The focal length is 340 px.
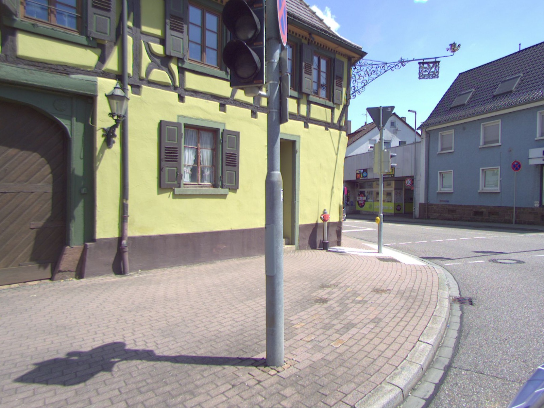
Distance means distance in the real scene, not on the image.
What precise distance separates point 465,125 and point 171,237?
21.6 metres

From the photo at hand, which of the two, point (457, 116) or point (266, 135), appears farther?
point (457, 116)

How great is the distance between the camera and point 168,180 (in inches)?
284

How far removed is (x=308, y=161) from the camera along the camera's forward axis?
33.2 feet

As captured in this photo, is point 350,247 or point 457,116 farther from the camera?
point 457,116

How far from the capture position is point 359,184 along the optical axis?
3679cm

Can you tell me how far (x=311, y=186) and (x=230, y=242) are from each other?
3304 mm

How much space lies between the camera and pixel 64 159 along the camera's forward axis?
6397 millimetres

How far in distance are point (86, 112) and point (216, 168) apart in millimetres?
2939

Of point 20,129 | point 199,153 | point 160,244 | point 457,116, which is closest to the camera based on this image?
point 20,129

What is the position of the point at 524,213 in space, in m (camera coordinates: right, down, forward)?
(14.00, 0.51, 18.48)

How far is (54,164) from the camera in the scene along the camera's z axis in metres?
6.31

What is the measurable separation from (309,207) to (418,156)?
19030 millimetres

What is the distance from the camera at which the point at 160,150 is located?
7119mm

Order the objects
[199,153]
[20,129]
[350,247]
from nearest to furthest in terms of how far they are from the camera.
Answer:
[20,129]
[199,153]
[350,247]

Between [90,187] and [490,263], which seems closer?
[90,187]

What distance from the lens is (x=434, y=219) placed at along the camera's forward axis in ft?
77.6

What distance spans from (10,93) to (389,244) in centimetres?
1123

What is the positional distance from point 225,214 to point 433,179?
68.8 feet

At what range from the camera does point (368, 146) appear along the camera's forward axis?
124ft

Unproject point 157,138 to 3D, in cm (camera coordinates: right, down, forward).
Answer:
(-240, -132, 712)

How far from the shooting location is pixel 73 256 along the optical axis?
6327 millimetres

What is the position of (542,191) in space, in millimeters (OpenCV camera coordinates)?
(14343, -636, 17621)
